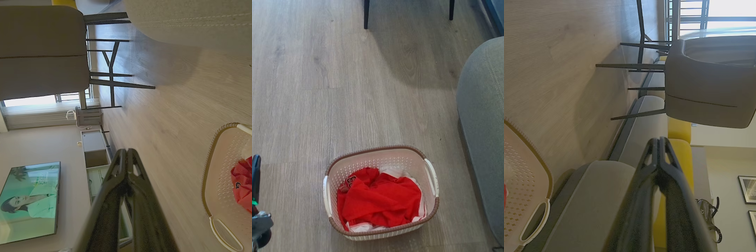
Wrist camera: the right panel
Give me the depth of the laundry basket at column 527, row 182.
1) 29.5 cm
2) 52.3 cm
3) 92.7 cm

2

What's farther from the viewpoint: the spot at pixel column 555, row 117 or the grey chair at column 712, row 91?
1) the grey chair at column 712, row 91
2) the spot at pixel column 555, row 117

1

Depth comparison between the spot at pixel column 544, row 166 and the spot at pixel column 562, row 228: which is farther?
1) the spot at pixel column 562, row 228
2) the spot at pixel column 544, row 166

1

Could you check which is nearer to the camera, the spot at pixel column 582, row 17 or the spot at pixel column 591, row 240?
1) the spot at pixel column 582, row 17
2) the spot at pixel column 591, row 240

2

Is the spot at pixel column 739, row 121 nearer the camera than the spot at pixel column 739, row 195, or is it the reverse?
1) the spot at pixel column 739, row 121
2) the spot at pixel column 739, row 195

1

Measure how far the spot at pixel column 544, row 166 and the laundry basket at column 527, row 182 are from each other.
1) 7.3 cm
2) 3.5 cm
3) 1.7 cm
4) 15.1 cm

1

